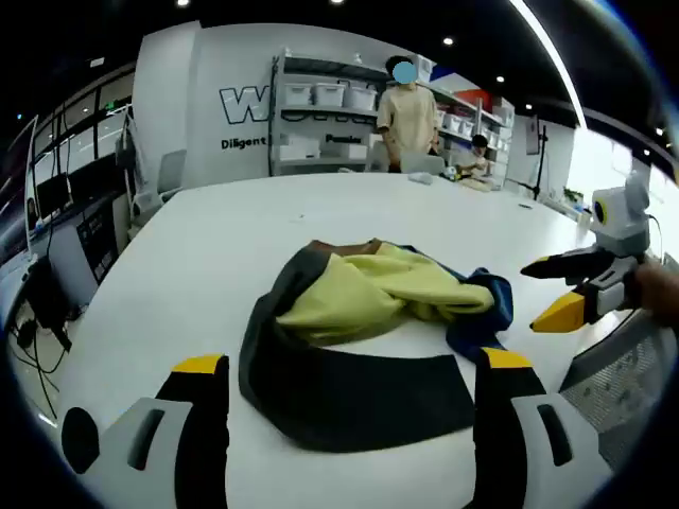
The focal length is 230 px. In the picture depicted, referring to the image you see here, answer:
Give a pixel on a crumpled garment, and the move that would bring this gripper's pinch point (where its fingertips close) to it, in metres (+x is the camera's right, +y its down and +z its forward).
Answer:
(362,318), offset (0.021, 0.016, 0.103)

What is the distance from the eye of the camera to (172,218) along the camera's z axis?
1.706 ft

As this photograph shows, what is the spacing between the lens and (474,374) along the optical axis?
18.5 cm

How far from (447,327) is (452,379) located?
0.075 meters

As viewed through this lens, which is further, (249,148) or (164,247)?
(249,148)

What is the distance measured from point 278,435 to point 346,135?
3037 mm

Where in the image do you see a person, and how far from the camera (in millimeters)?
(410, 116), 1386 millimeters

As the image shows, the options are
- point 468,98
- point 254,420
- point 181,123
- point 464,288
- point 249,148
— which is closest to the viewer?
point 254,420

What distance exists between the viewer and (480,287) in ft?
0.718

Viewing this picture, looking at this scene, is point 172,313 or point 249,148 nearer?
point 172,313

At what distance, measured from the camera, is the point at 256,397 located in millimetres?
133

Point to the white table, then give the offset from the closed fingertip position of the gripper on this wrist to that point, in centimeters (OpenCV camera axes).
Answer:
[212,244], offset (-26.3, -7.1, 27.4)

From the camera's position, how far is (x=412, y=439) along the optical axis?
0.132 meters

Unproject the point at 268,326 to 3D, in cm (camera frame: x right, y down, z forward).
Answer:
(-6.8, 6.5, 18.8)

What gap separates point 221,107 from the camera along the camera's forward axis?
1.819 metres

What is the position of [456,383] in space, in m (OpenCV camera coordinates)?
(0.112, 0.129, 0.178)

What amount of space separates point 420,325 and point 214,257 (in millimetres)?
352

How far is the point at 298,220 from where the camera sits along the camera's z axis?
52.2 centimetres

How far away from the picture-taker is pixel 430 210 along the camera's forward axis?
661 mm

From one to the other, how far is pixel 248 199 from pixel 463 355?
0.702 metres
